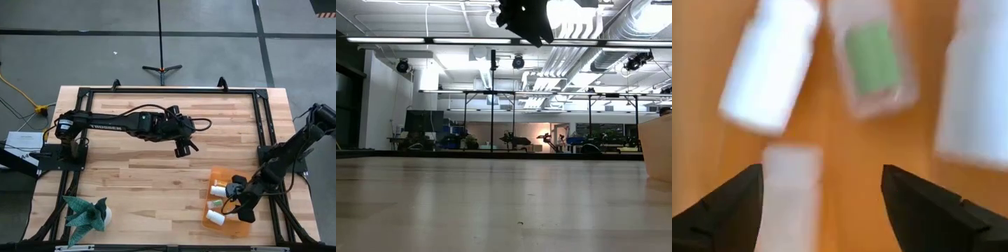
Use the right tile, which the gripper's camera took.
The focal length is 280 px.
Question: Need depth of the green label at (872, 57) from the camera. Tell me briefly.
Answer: Maybe 4.9 in.

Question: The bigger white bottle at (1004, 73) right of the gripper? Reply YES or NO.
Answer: YES.

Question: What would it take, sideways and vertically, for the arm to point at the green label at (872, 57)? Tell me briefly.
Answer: That's 0.8 in to the right and 1.6 in up.

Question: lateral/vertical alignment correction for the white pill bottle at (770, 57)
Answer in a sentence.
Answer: Move 1.0 in to the left and 1.5 in up to align with the white pill bottle at (770, 57).

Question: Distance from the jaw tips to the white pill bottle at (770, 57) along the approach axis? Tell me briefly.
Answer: Roughly 1.9 in ahead of the tips.

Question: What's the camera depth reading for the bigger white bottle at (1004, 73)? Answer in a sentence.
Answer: The camera is 3.8 in from the bigger white bottle at (1004, 73).

